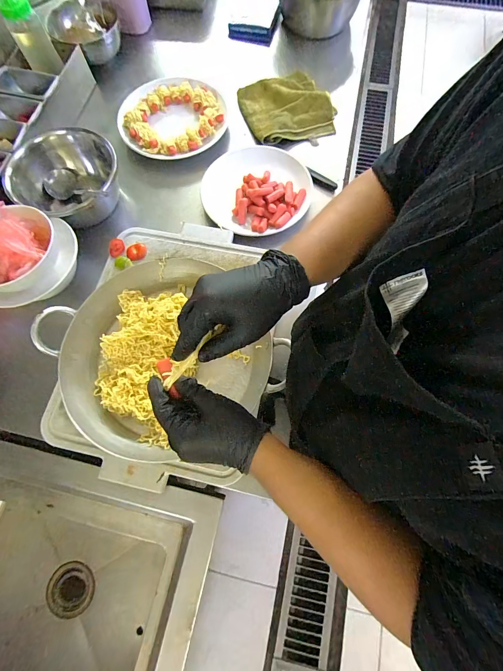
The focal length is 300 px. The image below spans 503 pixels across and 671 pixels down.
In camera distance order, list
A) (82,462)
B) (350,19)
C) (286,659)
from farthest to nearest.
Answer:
1. (286,659)
2. (350,19)
3. (82,462)

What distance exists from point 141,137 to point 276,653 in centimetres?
174.4

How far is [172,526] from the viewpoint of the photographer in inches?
19.02

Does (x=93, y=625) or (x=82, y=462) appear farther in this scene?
(x=93, y=625)

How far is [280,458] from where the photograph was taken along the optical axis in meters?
0.290

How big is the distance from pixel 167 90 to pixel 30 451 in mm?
856

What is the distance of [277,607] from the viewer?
46.00 inches

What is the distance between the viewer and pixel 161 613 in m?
0.454

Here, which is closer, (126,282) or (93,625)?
(126,282)

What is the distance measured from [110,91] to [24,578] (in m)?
1.321

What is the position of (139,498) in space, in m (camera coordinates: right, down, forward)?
(-0.183, 0.267, 0.488)

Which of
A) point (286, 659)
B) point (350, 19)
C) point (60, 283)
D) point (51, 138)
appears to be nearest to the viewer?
point (60, 283)

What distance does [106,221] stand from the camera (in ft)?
2.126

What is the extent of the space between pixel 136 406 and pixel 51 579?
0.627m

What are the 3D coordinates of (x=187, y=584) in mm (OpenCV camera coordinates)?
(-98, 385, 460)

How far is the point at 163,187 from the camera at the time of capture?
693mm

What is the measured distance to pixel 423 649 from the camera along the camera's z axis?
0.802 feet

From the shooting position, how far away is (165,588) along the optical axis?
0.460 meters

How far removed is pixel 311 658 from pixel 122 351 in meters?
1.418

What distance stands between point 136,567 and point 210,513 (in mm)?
450

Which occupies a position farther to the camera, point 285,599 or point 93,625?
point 285,599

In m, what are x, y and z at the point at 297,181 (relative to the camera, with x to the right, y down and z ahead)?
(0.102, -0.339, 0.655)

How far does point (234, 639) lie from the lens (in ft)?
3.711
